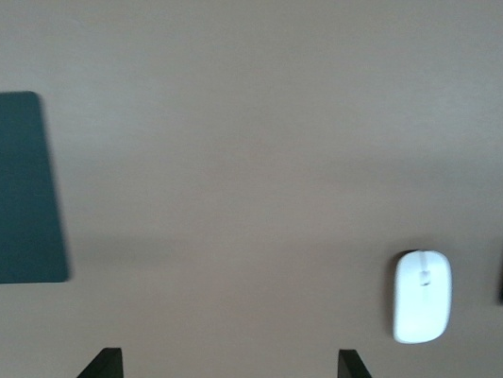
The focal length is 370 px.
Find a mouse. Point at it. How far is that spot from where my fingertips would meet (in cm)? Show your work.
Where the fingertips would meet: pixel (230, 369), depth ≈ 16.4 cm
Mouse: pixel (423, 276), depth ≈ 39.0 cm
Ahead = object depth - fingertip depth = 39.0 - 16.4 = 22.6 cm
Right of the fingertips ≈ 19.3 cm
Down from the fingertips ≈ -1.3 cm
Straight-line distance = √(ahead² + right² + down²) = √(22.6² + 19.3² + (-1.3)²) = 29.7 cm
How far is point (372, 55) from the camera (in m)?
0.357
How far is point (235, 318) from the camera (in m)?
0.432
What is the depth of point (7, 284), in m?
0.424
